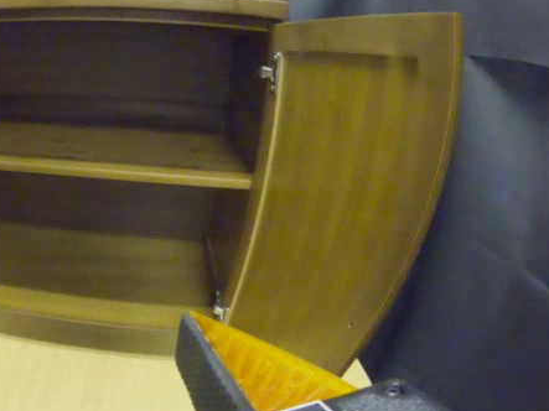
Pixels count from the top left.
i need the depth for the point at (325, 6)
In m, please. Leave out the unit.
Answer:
1.036
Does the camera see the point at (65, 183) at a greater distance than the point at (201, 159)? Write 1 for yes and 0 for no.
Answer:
1
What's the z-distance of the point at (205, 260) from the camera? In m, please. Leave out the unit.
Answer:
0.805
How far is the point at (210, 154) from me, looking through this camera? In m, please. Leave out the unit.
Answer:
0.612
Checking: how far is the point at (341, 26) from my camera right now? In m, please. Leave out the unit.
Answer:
0.314
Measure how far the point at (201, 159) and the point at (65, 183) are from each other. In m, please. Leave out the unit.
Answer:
0.369
